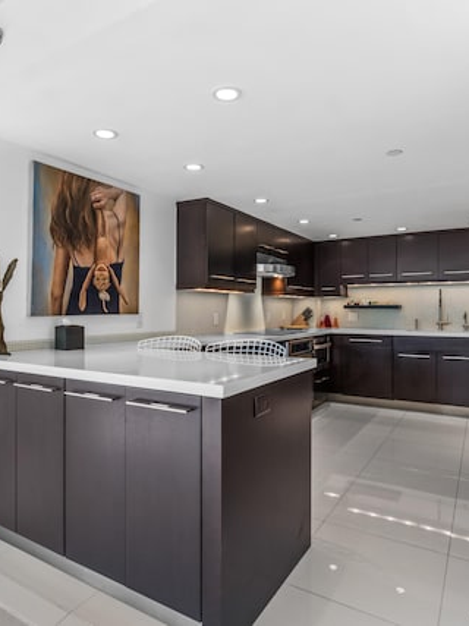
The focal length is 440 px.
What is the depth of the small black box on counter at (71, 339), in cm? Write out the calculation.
Edge pixels: (54, 337), (85, 337)
Actual span ≈ 19.3 cm
Span in the image = 85 - 54 = 31 px
Distance = focal length · actual span / span in the image = 440 · 19.3 / 31 = 273.9 cm
